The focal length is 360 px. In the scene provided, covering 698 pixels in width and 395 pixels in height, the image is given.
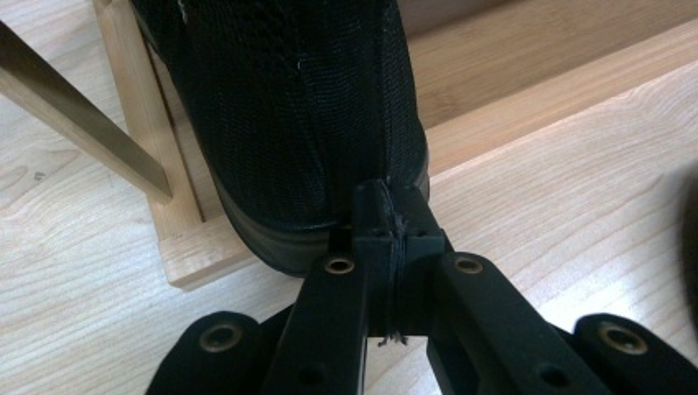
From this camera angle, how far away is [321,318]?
0.060m

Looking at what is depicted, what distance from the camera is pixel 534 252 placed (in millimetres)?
164

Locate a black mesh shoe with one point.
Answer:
(288, 116)

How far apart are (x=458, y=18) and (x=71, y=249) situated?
23.6 cm

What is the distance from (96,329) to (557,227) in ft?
0.692

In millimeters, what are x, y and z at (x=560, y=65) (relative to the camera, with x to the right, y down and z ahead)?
(117, -74, 196)

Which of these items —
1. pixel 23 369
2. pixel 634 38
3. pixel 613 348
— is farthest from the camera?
pixel 634 38

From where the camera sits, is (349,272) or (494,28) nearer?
(349,272)

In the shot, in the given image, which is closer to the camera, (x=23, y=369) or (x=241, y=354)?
(x=241, y=354)

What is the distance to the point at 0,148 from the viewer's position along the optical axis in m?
0.183

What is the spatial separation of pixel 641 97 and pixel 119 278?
0.281 metres

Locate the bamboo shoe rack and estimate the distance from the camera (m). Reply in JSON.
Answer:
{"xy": [176, 211], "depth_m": 0.160}

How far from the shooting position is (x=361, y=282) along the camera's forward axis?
70 mm

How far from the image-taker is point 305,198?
95 millimetres

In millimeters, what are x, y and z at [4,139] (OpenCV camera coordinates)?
(-179, -31, 185)

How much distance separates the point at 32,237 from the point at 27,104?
0.109 meters

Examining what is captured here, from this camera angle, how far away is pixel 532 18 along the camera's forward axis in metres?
0.212

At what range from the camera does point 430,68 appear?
19.6 centimetres

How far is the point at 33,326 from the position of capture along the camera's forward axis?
152mm
